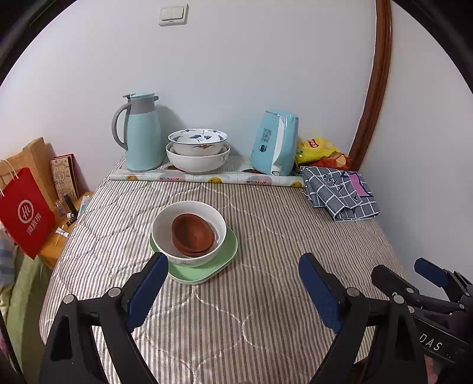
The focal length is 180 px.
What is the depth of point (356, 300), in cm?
6.4
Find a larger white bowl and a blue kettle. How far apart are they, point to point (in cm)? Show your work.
Larger white bowl: at (195, 161), depth ≈ 45.9 cm
Blue kettle: at (275, 142), depth ≈ 49.8 cm
Difference across the image ≈ 23.2 cm
Depth difference = 49.8 − 45.9 = 3.9 cm
Straight-line distance = √(difference across the image² + depth difference²) = √(23.2² + 3.9²) = 23.5 cm
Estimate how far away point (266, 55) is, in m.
0.441
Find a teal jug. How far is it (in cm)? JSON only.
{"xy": [142, 133], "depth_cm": 44.4}
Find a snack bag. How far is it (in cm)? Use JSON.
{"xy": [316, 149], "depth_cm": 57.9}
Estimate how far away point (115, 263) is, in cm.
28.5
